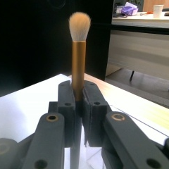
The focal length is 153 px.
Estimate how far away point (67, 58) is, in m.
1.604
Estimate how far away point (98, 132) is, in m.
0.078
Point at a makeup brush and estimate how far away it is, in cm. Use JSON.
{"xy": [78, 53], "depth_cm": 8.6}
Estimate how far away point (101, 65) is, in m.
1.387
